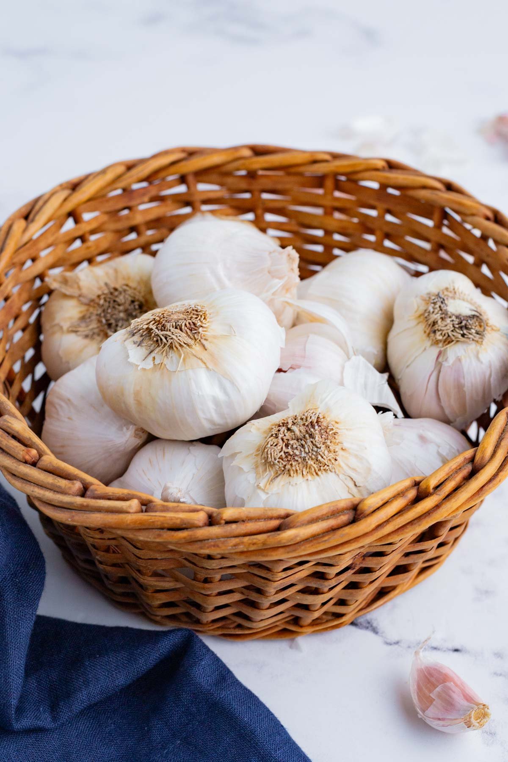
What does the single garlic clove at (445, 697) measure across? (in mm) Answer in JSON.
=> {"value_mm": 17}
What's the range from the camera to the single garlic clove at (445, 697)? (in mm) Answer in JSON.
=> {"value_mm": 358}
